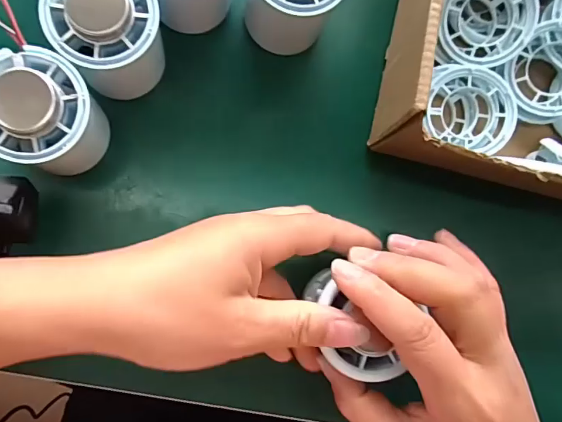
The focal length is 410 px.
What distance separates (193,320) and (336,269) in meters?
0.072

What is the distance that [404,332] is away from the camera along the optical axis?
0.583ft

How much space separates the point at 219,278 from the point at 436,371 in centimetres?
9.9

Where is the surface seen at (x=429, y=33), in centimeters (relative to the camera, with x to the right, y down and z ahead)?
(7.0, -8.4, 20.7)

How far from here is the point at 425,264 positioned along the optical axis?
0.192 m

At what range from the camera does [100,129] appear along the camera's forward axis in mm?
243

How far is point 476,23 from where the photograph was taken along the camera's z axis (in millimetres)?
282

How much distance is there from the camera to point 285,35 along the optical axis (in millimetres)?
268

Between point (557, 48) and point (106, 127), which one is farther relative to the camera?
point (557, 48)

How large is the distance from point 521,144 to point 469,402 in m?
0.189

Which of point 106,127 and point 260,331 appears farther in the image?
point 106,127

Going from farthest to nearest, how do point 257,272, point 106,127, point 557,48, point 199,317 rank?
point 557,48 → point 106,127 → point 257,272 → point 199,317

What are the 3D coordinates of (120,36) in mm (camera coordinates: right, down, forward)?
(-80, -85, 204)

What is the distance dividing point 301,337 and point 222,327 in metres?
0.039

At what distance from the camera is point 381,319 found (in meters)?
0.182

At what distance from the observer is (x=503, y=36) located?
273 millimetres

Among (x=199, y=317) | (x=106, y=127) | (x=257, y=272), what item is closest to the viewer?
(x=199, y=317)

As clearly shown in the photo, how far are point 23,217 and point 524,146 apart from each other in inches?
12.11

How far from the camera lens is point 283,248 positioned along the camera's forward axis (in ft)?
0.630

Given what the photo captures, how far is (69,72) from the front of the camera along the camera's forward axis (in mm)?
199

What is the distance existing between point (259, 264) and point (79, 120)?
4.41 inches

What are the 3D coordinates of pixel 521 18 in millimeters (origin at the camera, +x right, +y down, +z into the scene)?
(146, -117, 270)

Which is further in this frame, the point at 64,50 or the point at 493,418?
the point at 64,50
